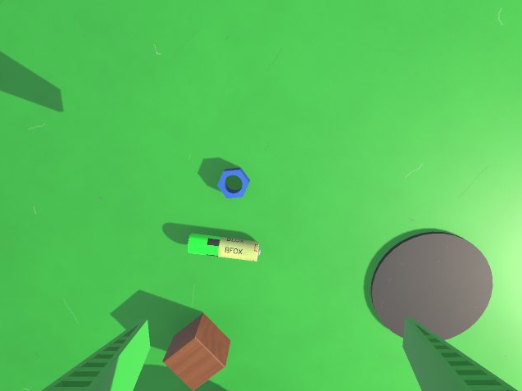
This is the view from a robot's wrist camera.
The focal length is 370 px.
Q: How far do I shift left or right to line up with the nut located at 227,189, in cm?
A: 3.3 cm to the left
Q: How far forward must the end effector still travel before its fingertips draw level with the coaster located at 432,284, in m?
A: Roughly 0.121 m
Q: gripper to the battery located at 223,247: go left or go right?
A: Left
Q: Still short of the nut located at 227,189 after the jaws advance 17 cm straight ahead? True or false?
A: False
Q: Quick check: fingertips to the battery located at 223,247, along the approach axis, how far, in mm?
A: Roughly 113 mm
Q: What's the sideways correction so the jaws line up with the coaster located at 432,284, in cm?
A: 11.8 cm to the right
